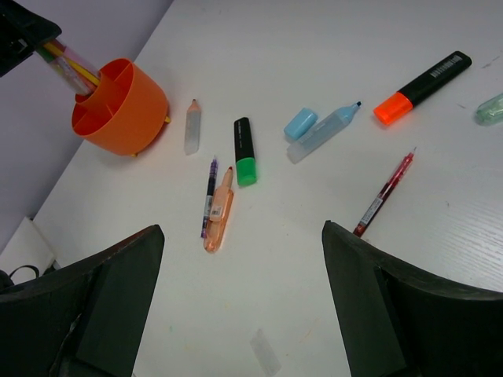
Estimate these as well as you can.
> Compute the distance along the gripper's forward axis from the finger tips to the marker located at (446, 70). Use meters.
0.218
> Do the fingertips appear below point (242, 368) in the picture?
no
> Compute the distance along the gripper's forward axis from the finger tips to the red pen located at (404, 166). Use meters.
0.137
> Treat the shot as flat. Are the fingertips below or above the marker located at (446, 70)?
below
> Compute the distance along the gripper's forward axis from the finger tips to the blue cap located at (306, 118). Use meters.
0.231
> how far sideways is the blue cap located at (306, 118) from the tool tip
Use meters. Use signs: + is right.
0.073
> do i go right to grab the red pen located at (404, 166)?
yes
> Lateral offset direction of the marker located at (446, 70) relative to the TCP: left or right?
right
